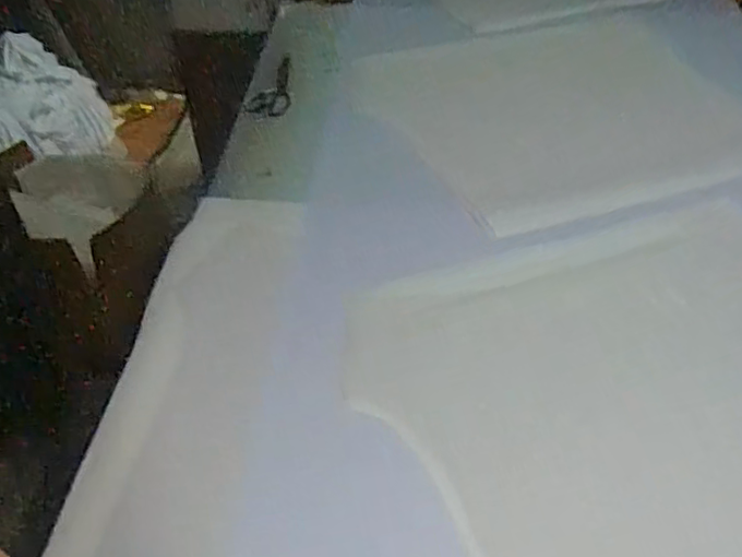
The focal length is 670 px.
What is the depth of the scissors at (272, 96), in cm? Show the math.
Opposite edges: (290, 56), (245, 112)
Real size across the view ~ 13.2 cm
Size in the image = sqrt((290 - 245)**2 + (112 - 56)**2) = 72 px
Distance from the camera = focal length * real size / size in the image = 670 * 13.2 / 72 = 122.8 cm
